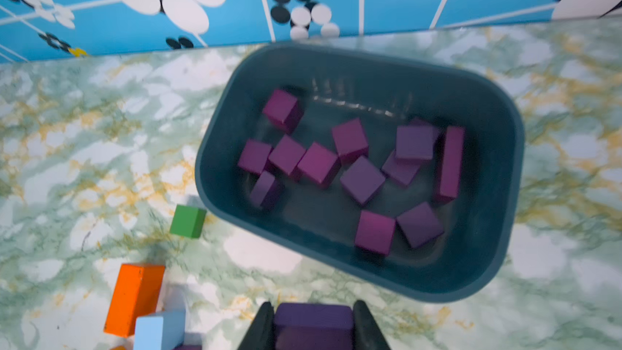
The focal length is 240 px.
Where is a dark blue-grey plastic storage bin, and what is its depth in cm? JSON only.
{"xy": [346, 85], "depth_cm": 24.4}
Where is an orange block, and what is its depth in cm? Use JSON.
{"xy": [136, 292], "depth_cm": 23.8}
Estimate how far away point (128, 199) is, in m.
0.298
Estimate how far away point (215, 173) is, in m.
0.232
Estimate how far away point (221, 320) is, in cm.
24.1
